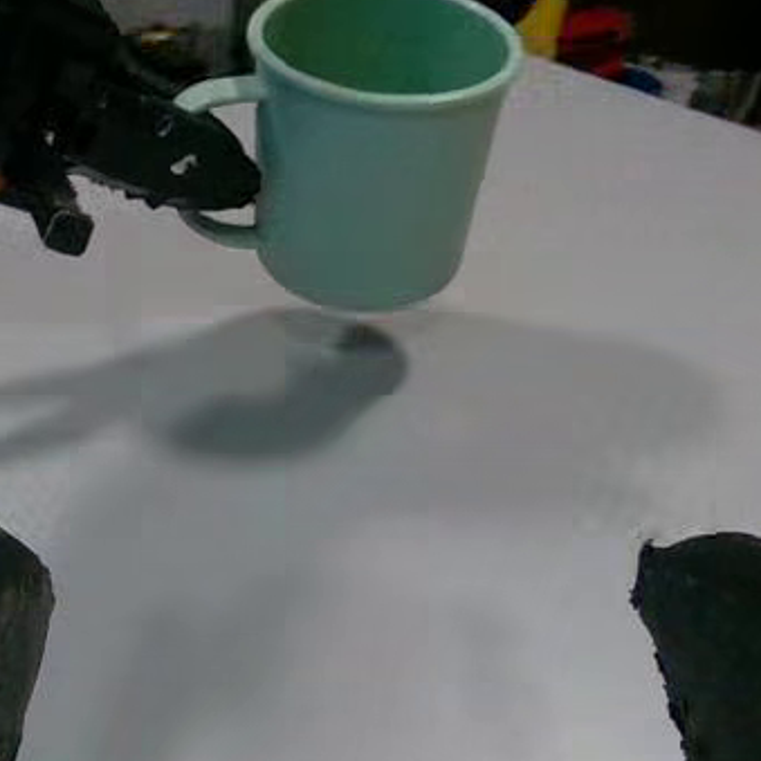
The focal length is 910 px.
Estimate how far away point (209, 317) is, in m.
0.351
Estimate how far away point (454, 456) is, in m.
0.297
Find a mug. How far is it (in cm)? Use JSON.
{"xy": [371, 149], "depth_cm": 25.7}
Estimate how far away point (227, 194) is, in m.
0.280
